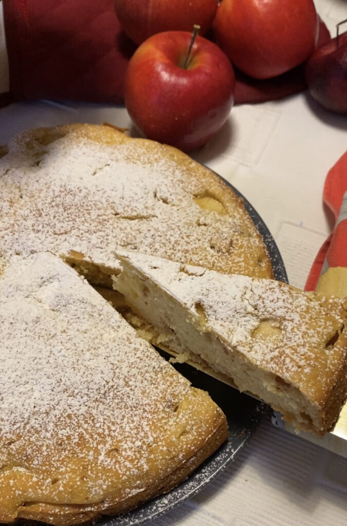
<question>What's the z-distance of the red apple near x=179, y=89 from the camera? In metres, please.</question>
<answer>0.469</answer>
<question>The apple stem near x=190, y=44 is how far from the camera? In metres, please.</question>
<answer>0.479</answer>
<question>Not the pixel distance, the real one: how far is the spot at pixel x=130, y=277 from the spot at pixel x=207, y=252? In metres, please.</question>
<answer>0.047</answer>
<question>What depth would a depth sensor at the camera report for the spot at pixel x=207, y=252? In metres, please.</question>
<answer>0.421</answer>
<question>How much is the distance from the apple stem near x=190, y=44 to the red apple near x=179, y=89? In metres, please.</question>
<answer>0.034</answer>
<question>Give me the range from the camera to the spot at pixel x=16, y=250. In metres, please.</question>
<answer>0.417</answer>
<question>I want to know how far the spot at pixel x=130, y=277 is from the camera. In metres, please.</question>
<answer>0.410</answer>
